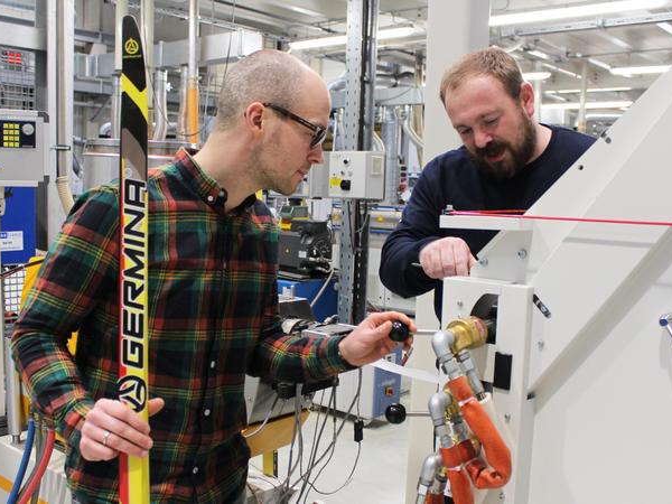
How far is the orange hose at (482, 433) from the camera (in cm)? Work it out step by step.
Edges: (463, 376), (489, 489)
Physical size ≈ 17.1 cm
Size in pixels = √((489 − 463)² + (489 − 376)²) = 116 px
Focal length ≈ 680 px
Distance = focal length × physical size / size in pixels = 680 × 17.1 / 116 = 100.2 cm
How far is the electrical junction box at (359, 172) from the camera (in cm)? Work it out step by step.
Edges: (327, 175), (384, 175)
Physical size ≈ 31.8 cm
Size in pixels = 384 − 327 = 57 px
Distance = focal length × physical size / size in pixels = 680 × 31.8 / 57 = 379.4 cm
